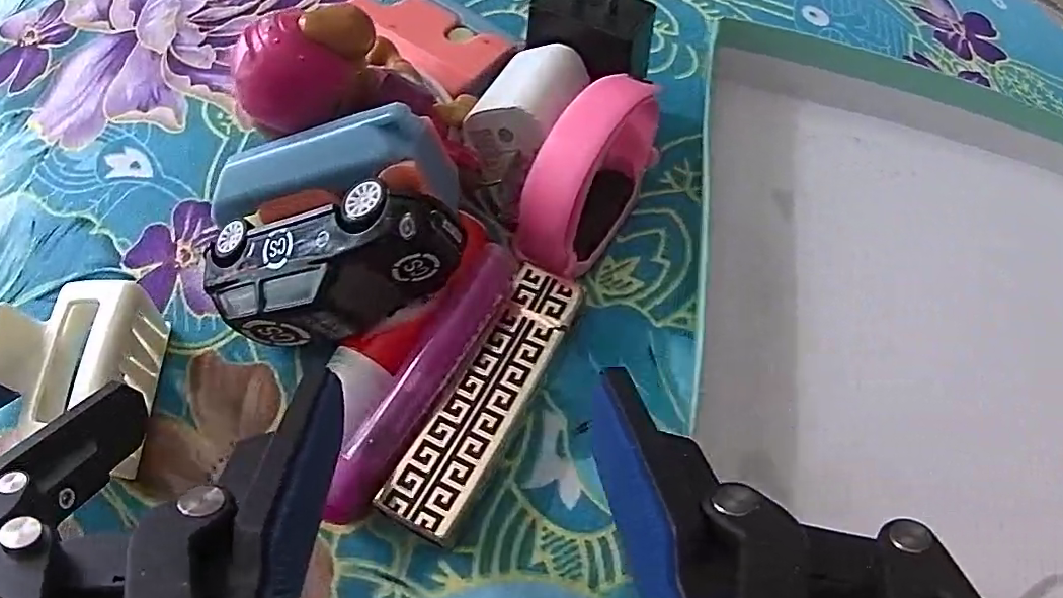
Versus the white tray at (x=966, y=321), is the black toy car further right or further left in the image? Left.
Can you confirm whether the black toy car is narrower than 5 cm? Yes.
